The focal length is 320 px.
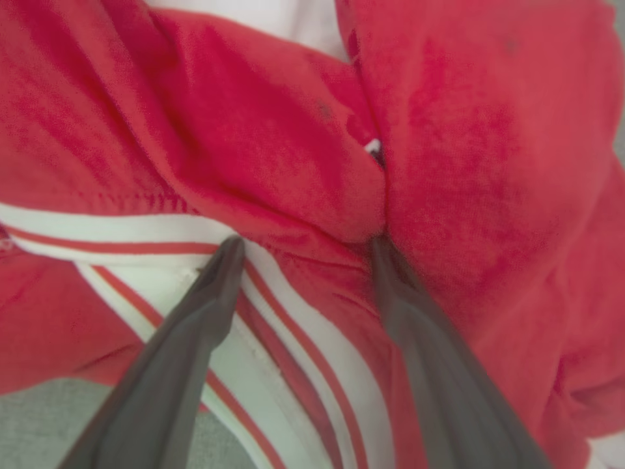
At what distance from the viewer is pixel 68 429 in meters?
0.10

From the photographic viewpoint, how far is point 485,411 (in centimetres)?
5.6

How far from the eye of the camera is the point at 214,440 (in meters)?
0.10

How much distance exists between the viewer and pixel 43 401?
10.2 cm

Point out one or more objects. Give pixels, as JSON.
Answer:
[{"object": "garment", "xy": [457, 163]}]

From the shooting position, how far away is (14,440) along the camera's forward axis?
105 millimetres

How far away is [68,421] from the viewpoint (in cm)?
10.2
